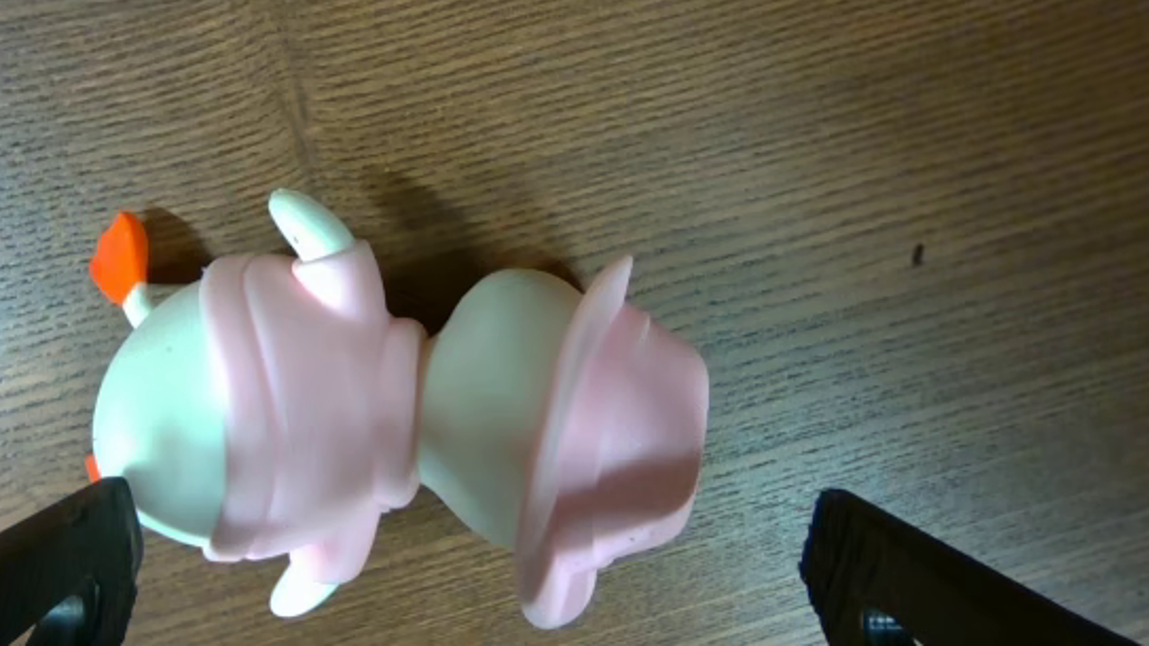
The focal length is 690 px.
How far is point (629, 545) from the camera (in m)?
0.112
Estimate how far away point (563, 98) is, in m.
0.151
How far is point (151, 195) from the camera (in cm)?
14.1
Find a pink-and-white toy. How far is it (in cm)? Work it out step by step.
Pixel: (290, 409)
Opposite edges: (101, 395), (706, 420)
Apparent size = sqrt((706 - 101)^2 + (420 - 395)^2) = 606 px
Actual size: about 10.0 cm
Depth = focal length * actual size / apparent size = 690 * 10.0 / 606 = 11.4 cm
